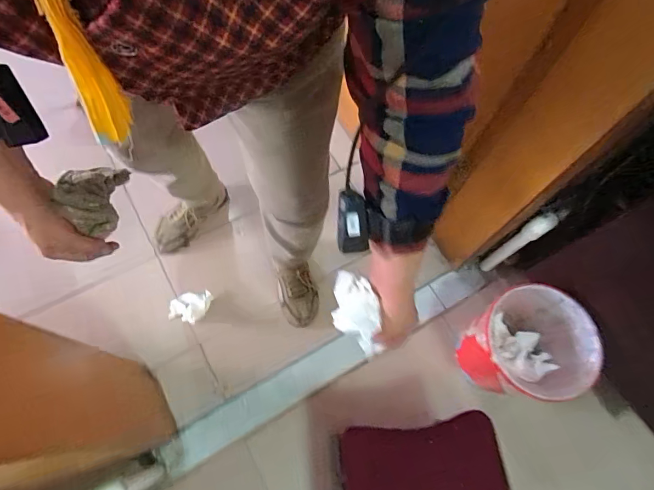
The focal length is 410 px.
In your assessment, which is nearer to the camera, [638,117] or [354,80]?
[354,80]

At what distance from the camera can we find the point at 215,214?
3.873ft

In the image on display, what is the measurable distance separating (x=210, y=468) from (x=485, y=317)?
0.705m

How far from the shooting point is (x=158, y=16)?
22.0cm

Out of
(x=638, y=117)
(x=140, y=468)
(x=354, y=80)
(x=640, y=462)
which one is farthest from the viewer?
(x=640, y=462)

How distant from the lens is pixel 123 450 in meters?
0.744

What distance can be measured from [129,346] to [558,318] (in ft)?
3.340

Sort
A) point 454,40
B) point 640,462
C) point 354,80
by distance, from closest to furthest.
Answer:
point 454,40 → point 354,80 → point 640,462

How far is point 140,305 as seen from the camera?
107.4 cm

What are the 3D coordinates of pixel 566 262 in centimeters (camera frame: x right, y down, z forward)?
(63.8, 4.6, 110.4)

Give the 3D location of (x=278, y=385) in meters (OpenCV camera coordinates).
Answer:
(-0.117, 0.343, 1.014)

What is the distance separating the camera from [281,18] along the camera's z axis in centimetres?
25.0

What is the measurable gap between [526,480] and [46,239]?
121.9 cm

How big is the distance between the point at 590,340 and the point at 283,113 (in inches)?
30.60

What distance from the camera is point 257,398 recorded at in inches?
39.51

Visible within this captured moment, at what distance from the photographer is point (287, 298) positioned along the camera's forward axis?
1.066 meters

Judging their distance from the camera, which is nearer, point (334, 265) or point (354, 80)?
point (354, 80)

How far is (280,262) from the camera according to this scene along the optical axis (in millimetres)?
1066

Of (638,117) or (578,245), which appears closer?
(638,117)

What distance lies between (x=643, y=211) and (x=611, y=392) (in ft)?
1.658

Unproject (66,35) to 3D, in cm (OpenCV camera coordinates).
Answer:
(-15.2, -12.2, 24.2)

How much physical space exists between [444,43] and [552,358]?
2.889 feet

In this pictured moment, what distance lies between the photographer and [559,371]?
3.020 feet
